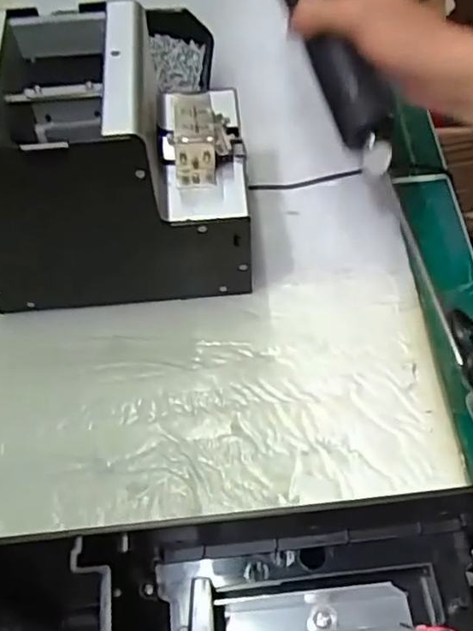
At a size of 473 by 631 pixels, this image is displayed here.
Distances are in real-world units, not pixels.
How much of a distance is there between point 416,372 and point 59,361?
23.7cm

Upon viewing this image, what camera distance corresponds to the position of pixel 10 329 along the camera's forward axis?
0.448 metres

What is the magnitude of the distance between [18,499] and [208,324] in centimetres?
16.9

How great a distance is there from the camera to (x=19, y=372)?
427 millimetres

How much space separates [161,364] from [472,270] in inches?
9.27

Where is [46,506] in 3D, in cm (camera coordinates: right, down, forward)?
(-11.3, 11.4, 36.8)

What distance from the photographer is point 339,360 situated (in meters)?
0.419

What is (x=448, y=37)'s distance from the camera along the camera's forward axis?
0.406 meters

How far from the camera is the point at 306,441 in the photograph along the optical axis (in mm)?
387

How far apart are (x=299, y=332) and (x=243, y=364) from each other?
4.6 cm

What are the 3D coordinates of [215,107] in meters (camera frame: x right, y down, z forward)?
(-0.014, -0.135, 0.442)

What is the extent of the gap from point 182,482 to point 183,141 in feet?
0.685

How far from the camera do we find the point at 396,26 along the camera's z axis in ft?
1.349

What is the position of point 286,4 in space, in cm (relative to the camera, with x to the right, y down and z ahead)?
(3.3, -20.3, 45.2)

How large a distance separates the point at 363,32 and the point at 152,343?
234 millimetres

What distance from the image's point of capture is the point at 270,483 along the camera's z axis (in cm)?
37.2

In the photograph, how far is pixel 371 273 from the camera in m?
0.463

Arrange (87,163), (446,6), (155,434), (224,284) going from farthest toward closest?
(446,6), (224,284), (155,434), (87,163)

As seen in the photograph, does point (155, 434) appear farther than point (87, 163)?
Yes

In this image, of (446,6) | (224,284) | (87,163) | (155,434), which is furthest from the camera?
(446,6)

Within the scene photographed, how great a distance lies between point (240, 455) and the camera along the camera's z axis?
0.384 metres

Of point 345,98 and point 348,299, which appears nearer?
point 345,98
